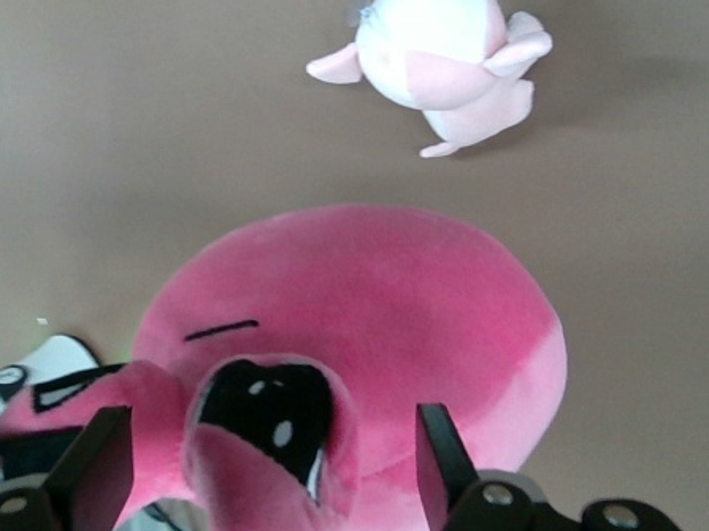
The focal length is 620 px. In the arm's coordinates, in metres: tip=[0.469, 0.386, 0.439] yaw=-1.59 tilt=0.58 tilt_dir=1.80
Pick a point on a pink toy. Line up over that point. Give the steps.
Pink toy: at (289, 351)
Going straight down, the gripper lands at: (301, 399)
Error right in the image ≈ -0.018 m
Error up in the image ≈ 0.002 m
Image right, in the arm's axes = (cos(yaw), sin(yaw)) = (cos(-1.59), sin(-1.59)) = (-0.019, -1.000)
Image up, in the arm's axes = (-sin(yaw), cos(yaw)) = (1.000, -0.019)
Move = error right × image right + error up × image up = -0.018 × (-0.019, -1.000) + 0.002 × (1.000, -0.019) = (0.002, 0.018) m
Goal = tip + move = (0.469, 0.386) + (0.002, 0.018) = (0.471, 0.404) m
Distance to move = √(0.002² + 0.018²) = 0.018 m
Lined up before the move (within 0.02 m)? 0.018 < 0.02, so yes
